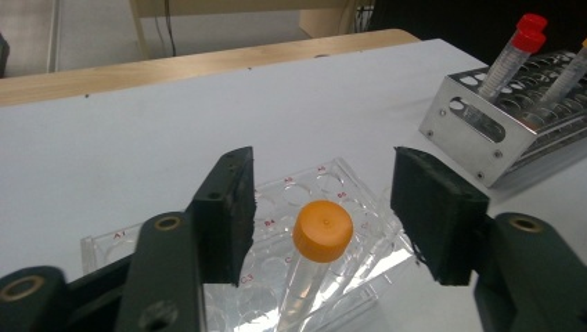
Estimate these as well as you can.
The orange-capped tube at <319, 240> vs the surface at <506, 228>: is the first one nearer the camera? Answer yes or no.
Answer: no
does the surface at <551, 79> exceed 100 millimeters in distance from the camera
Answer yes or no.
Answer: yes
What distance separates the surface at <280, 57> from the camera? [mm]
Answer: 491 millimeters
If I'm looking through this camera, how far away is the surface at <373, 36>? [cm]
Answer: 59.7 centimeters
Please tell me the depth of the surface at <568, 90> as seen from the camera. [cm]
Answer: 30.6 centimeters
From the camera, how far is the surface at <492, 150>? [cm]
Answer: 28.6 centimeters
